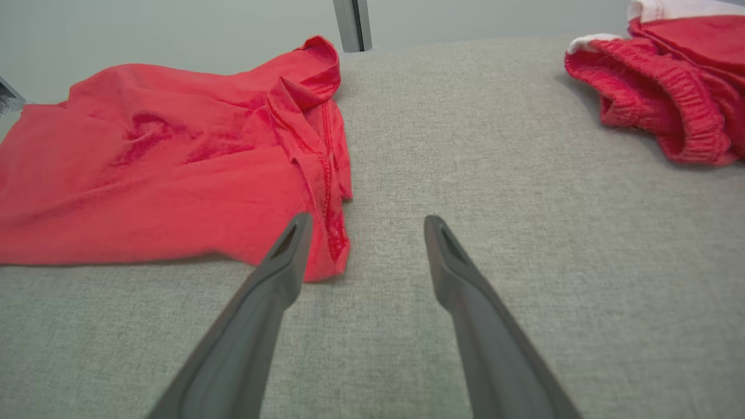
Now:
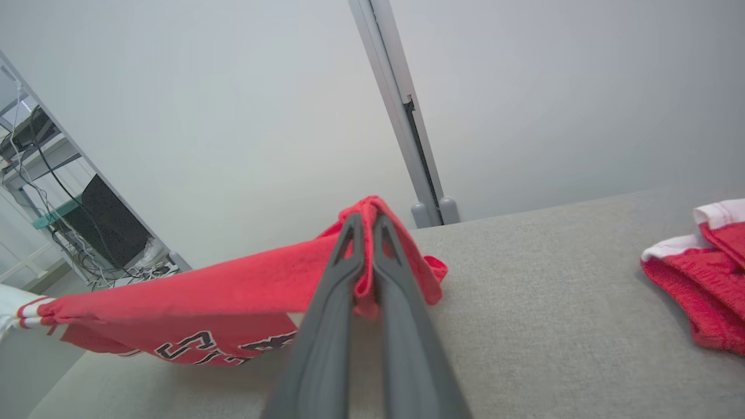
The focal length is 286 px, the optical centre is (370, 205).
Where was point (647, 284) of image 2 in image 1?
[564, 83]
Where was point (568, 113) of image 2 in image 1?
out of view
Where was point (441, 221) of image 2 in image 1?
hidden
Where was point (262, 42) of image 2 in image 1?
out of view
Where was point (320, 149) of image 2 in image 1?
out of view
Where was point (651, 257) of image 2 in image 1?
[577, 45]
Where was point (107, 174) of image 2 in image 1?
out of view
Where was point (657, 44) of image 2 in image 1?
out of view
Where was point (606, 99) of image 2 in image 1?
out of view
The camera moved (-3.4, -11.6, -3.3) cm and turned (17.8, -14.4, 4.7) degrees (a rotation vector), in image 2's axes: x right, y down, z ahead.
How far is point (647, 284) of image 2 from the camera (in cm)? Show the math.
Same point in image 1: (564, 83)
Lens distortion: too large to triangulate
Depth ≈ 23.9 cm
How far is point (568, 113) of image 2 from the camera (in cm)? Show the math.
Same point in image 1: out of view, so can't triangulate
Depth ≈ 52.8 cm
